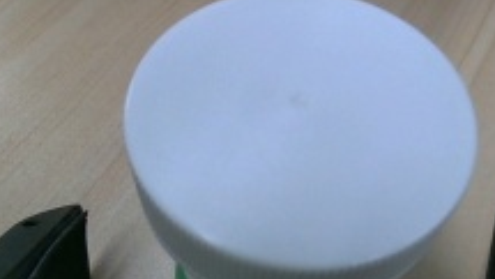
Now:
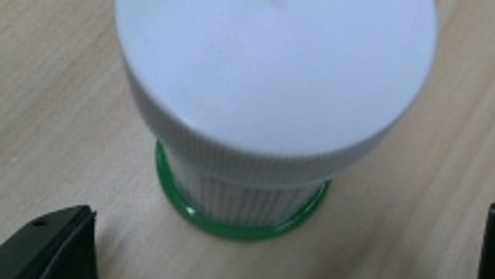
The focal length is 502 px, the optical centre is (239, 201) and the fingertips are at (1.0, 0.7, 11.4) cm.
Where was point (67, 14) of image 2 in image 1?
[79, 147]
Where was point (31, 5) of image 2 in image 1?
[42, 142]
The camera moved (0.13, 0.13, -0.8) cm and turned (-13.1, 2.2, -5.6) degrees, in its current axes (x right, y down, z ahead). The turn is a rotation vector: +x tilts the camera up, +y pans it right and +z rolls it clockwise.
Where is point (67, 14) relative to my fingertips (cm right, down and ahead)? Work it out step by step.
Same point in image 1: (79, 147)
Lens distortion: small
With the camera's turn undone = (79, 147) rotated by (13.1, -2.2, 5.6) degrees = (60, 6)
Disparity in y = 6 − 14 = -8 px, too small to triangulate
Depth by eye ≈ 12.0 cm
Right of the camera = (x − centre x) × depth / focal length = (67 − 239) × 12.0 / 502 = -4.1 cm
Down from the camera = (y − centre y) × depth / focal length = (14 − 201) × 12.0 / 502 = -4.5 cm
From the fingertips = (right, down, depth) − fingertips = (-4.1, -4.5, 12.0) − (1.0, 0.7, 11.4) = (-5.1, -5.2, 0.6) cm
Between the fingers? no
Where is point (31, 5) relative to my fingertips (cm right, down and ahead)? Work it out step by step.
Same point in image 1: (42, 142)
Lens distortion: small, but the shift is too small to rely on once the turn is undone
Depth by eye ≈ 12.0 cm
Right of the camera = (x − centre x) × depth / focal length = (31 − 239) × 12.0 / 502 = -5.0 cm
Down from the camera = (y − centre y) × depth / focal length = (5 − 201) × 12.0 / 502 = -4.7 cm
From the fingertips = (right, down, depth) − fingertips = (-5.0, -4.7, 12.0) − (1.0, 0.7, 11.4) = (-6.0, -5.4, 0.6) cm
Between the fingers? no
